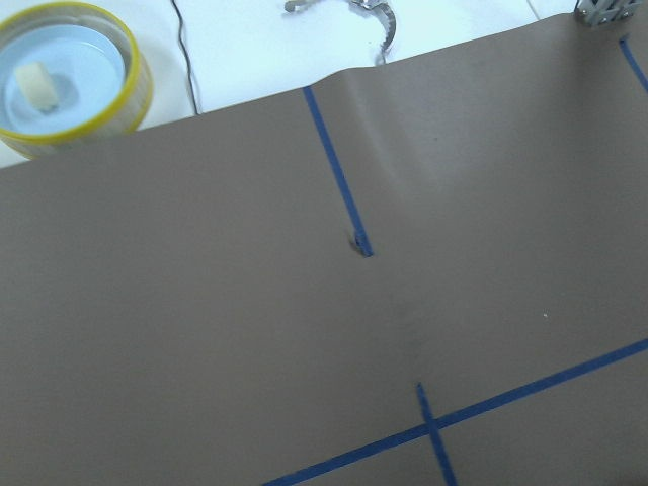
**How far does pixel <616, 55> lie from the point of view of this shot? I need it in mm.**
Somewhere near 569 mm.

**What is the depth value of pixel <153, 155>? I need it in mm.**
It's 507 mm away.

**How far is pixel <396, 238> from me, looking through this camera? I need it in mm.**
488 mm from the camera.

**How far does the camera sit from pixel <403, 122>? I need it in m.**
Roughly 0.530 m.

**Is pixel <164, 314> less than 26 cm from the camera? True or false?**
false

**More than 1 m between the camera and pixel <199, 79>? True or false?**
false

